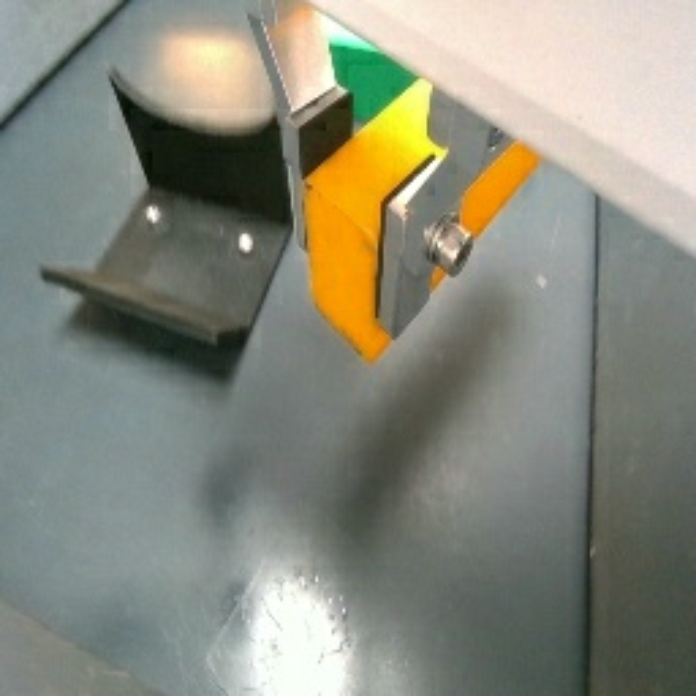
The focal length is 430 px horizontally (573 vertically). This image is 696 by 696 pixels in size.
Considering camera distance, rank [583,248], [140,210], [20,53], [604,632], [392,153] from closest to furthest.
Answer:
1. [392,153]
2. [604,632]
3. [583,248]
4. [140,210]
5. [20,53]

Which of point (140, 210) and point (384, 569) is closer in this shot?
point (384, 569)

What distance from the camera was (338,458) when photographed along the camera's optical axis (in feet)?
0.777

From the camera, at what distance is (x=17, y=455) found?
0.243 metres

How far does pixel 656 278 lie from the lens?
9.57 inches

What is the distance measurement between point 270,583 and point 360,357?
0.110 meters

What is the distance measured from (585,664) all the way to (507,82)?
20.7 centimetres

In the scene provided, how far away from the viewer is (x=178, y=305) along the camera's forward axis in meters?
0.257

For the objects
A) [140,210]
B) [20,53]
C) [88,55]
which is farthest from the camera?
[88,55]

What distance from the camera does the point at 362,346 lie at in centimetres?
15.6

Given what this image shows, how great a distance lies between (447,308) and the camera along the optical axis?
27.9 cm

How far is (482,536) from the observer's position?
8.49 inches

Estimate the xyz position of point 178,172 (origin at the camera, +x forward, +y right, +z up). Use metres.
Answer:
(0.309, -0.119, 0.097)

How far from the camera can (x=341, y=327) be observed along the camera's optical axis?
0.160m

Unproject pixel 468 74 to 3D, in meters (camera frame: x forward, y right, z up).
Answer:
(0.065, 0.020, 0.032)

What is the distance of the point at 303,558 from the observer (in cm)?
21.5

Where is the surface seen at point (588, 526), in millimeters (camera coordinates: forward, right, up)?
(216, 128, -69)

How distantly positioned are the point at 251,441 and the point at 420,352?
4.32 inches

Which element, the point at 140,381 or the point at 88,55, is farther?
the point at 88,55

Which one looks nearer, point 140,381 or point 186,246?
point 140,381

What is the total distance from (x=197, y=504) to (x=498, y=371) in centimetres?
18.4

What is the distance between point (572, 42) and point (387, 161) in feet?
0.274

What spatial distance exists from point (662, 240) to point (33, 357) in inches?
15.51
